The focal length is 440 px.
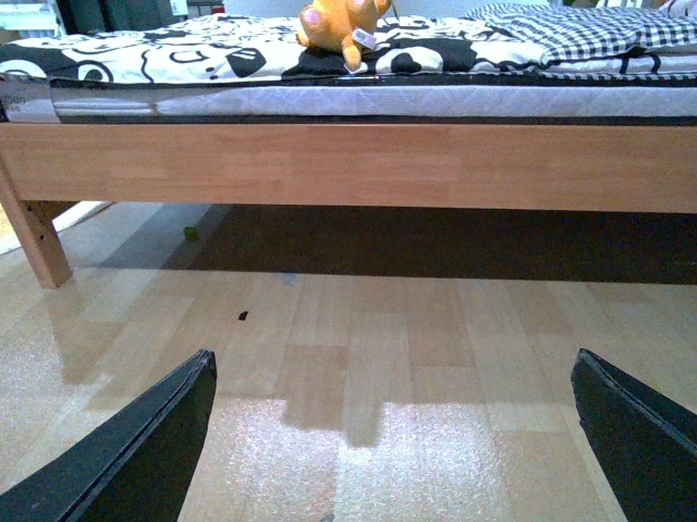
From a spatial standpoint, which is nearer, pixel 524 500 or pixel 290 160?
pixel 524 500

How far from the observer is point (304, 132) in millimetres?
849

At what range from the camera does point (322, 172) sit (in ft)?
2.887

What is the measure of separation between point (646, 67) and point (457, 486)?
0.815 meters

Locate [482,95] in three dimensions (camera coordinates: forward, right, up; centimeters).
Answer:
(80.8, 25.1, 32.1)

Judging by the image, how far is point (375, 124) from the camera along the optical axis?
0.836 m

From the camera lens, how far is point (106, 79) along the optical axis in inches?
33.69

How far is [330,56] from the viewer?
0.854 m

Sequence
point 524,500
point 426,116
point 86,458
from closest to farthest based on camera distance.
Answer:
point 86,458, point 524,500, point 426,116

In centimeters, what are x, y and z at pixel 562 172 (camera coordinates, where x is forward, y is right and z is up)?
(85.0, 42.1, 18.5)

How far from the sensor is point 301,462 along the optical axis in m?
0.679

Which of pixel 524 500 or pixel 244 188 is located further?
pixel 244 188

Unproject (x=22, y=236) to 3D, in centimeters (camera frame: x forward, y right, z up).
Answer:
(102.2, -77.8, 7.0)

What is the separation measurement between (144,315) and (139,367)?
174mm

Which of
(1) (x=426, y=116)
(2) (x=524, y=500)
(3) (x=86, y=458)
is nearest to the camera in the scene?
(3) (x=86, y=458)

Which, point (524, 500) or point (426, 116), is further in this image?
point (426, 116)

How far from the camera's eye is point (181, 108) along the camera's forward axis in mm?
864

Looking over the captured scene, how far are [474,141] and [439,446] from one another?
55.9cm

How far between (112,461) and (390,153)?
2.744 feet

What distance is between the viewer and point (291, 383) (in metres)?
0.834

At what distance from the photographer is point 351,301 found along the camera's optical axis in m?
1.046

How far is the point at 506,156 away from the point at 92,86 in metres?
0.836

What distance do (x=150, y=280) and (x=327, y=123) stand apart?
635mm
